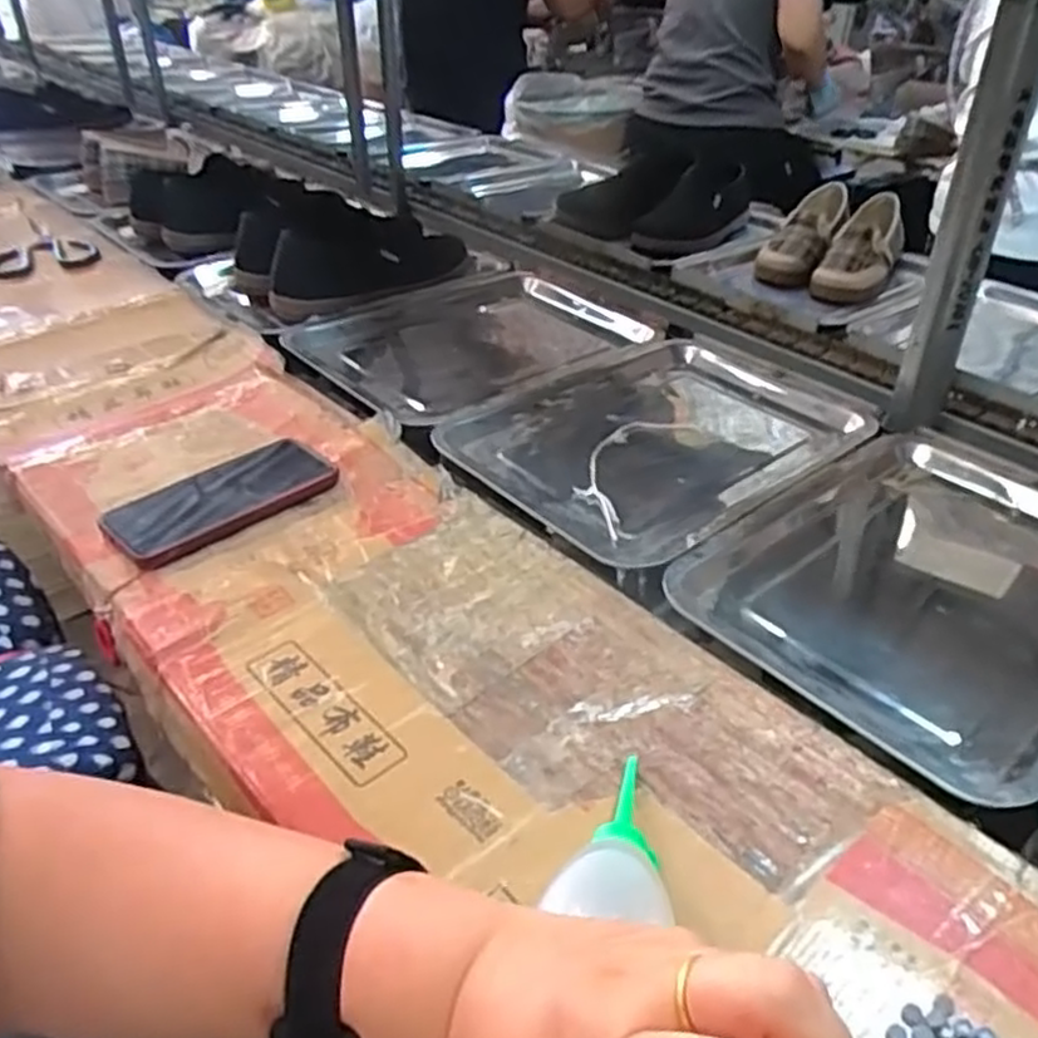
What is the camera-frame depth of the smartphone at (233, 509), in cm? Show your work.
Opposite edges: (116, 546), (324, 458)
True size across the line of sight ≈ 17.3 cm
Size in pixels = √((324 − 116)² + (546 − 458)²) = 226 px
Focal length ≈ 850 px
Depth = focal length × true size / size in pixels = 850 × 17.3 / 226 = 65.1 cm
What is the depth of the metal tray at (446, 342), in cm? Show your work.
Opposite edges: (282, 344), (656, 330)
True size across the line of sight ≈ 42.1 cm
Size in pixels = √((656 − 282)² + (344 − 330)²) = 374 px
Depth = focal length × true size / size in pixels = 850 × 42.1 / 374 = 95.7 cm
